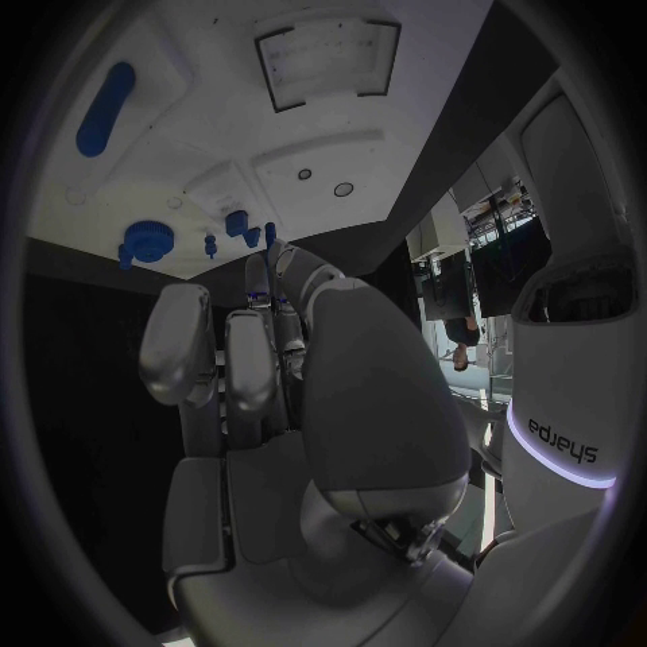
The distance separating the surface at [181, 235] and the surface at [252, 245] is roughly 9.2 cm.
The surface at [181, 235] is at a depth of 17.1 cm.
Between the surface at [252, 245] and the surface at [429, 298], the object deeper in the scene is the surface at [429, 298].
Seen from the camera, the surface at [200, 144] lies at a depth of 8.7 cm.
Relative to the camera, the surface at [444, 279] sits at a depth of 143.1 cm.
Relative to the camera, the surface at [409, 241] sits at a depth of 150.0 cm.
